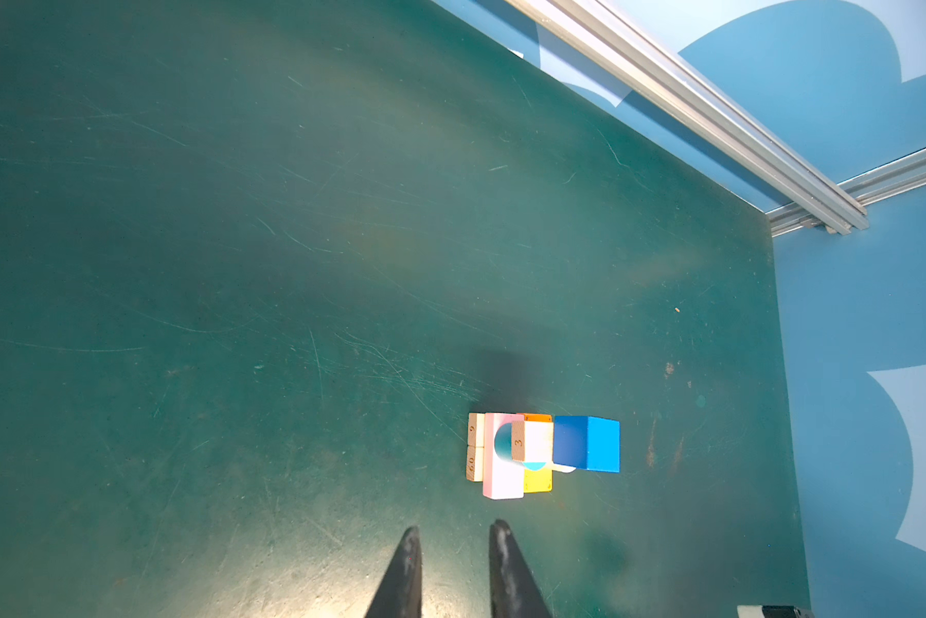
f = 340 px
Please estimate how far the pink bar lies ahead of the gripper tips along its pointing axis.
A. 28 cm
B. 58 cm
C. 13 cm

C

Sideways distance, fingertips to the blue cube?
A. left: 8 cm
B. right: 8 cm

B

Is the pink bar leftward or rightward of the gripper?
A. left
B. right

B

